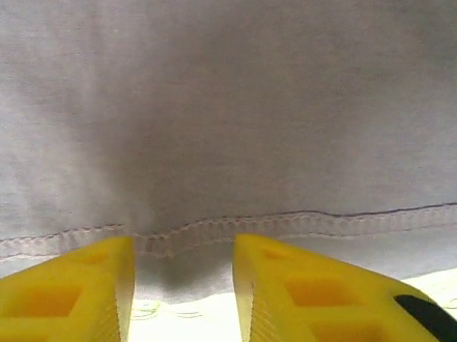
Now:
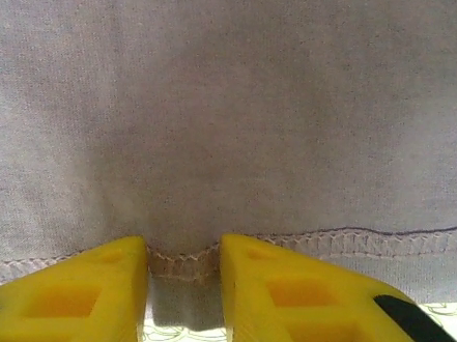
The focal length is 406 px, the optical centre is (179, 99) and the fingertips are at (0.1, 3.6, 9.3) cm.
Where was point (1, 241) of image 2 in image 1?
out of view
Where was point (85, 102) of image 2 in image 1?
[69, 97]
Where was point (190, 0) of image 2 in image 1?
[158, 11]
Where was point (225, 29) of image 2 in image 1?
[190, 37]
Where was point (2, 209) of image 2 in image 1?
out of view
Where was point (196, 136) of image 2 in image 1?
[167, 128]
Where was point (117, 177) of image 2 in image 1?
[99, 164]
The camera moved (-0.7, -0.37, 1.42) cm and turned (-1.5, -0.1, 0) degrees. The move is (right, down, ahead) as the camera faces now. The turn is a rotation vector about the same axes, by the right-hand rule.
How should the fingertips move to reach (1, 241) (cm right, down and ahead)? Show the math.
Match in image 1: out of view, so can't triangulate
Depth: about 9.7 cm
Right of the camera = (x - centre x) * depth / focal length = (1 - 179) * 9.7 / 406 = -4.3 cm
Down from the camera = (y - centre y) * depth / focal length = (241 - 99) * 9.7 / 406 = 3.4 cm
From the fingertips = (right, down, depth) - fingertips = (-4.3, 3.4, 9.7) - (0.1, 3.6, 9.3) = (-4.4, -0.2, 0.4) cm
Is that point where the fingertips would close? maybe
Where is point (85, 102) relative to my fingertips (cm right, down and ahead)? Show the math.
Match in image 1: (69, 97)
Lens distortion: small
Without the rotation = (69, 97) rotated by (1.5, 0.1, 0) degrees = (70, 86)
Parallax in y = 86 - 102 = -16 px
Pixels from centre = 86 - 99 = -13 px
Depth = (focal length * move down - pixels from centre * move ahead) / parallax = (406 * (-0.37) - (-13) * 1.42) / (-16) = (-150.22 - (-18.46)) / (-16) = -131.76 / (-16) = 8.2 cm
Right of the camera = (x - centre x) * depth / focal length = (85 - 179) * 8.2 / 406 = -1.9 cm
Down from the camera = (y - centre y) * depth / focal length = (102 - 99) * 8.2 / 406 = 0.1 cm
From the fingertips = (right, down, depth) - fingertips = (-1.9, 0.1, 8.2) - (0.1, 3.6, 9.3) = (-2.0, -3.5, -1.1) cm
Is that point where the fingertips would close? no
